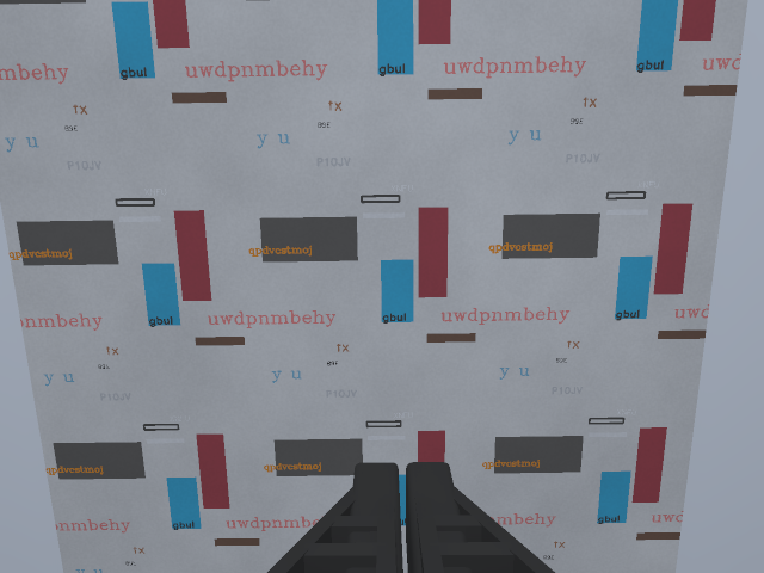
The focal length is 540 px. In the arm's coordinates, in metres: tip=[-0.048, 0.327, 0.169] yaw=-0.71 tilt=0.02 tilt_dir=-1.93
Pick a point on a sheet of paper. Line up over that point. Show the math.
Sheet of paper: at (364, 264)
Spot straight below the gripper: (393, 361)
Offset right in the picture ≈ -0.008 m
Offset up in the picture ≈ 0.031 m
Picture right, in the arm's axes = (cos(yaw), sin(yaw)) = (cos(-0.71), sin(-0.71)) = (0.758, -0.652)
Picture up, in the arm's axes = (-sin(yaw), cos(yaw)) = (0.652, 0.758)
Move = offset right · picture right + offset up · picture up = -0.008 · (0.758, -0.652) + 0.031 · (0.652, 0.758) = (0.014, 0.029) m
New position = tip + move = (-0.048, 0.327) + (0.014, 0.029) = (-0.034, 0.356) m
Distance to move = √(0.014² + 0.029²) = 0.032 m
Lined up already (within 0.02 m)? 0.032 ≥ 0.02, so no
